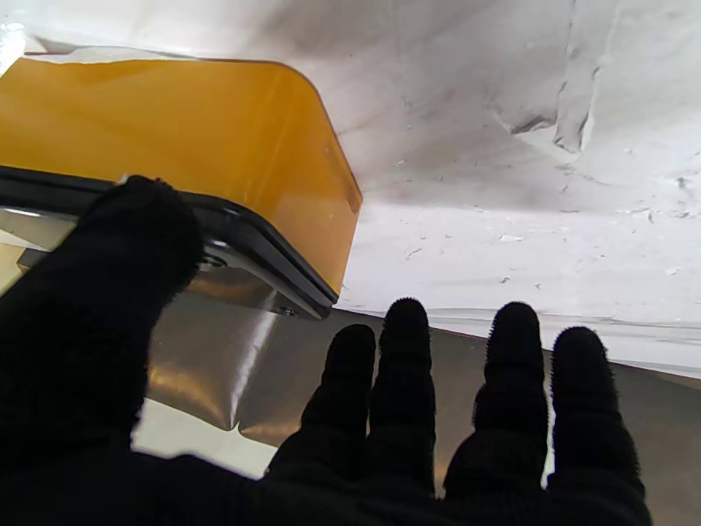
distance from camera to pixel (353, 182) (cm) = 21.3
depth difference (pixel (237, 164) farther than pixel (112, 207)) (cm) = 6.3
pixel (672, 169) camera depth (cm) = 14.0
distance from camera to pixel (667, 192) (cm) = 15.2
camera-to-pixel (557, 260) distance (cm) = 23.3
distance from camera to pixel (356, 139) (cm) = 18.4
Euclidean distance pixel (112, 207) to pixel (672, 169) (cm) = 17.9
